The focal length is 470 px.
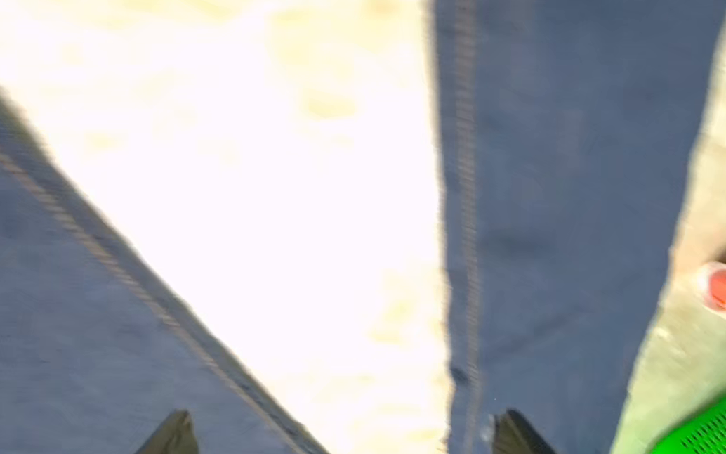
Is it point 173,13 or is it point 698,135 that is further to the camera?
point 698,135

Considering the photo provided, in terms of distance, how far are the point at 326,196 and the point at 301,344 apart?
8.3 cm

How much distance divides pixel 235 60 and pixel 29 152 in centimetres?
6.8

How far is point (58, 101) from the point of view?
0.439ft

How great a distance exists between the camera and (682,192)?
31.3 cm

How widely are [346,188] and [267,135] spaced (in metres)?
0.044

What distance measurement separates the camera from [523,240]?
269 mm

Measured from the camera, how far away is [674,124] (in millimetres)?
266

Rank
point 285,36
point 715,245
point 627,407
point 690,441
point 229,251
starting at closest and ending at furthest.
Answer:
1. point 285,36
2. point 229,251
3. point 715,245
4. point 627,407
5. point 690,441

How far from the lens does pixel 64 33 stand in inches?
4.89

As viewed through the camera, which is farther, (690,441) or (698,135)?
(690,441)

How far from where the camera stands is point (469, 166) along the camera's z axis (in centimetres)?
22.0

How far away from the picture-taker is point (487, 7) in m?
0.173

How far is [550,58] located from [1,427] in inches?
10.56

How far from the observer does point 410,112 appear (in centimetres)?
18.9

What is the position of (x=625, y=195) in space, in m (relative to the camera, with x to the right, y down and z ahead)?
(0.155, -0.019, 0.286)

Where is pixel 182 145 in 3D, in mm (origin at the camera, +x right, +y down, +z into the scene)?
(-63, -27, 158)

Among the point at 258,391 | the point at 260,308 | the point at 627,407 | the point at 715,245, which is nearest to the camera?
the point at 260,308

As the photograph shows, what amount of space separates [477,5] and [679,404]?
575mm

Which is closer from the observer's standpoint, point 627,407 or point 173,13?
point 173,13

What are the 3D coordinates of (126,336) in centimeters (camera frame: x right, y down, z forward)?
(-9.7, 4.1, 19.7)

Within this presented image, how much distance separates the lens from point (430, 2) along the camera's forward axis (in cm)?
16.4

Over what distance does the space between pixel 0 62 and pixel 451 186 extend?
17.6 cm
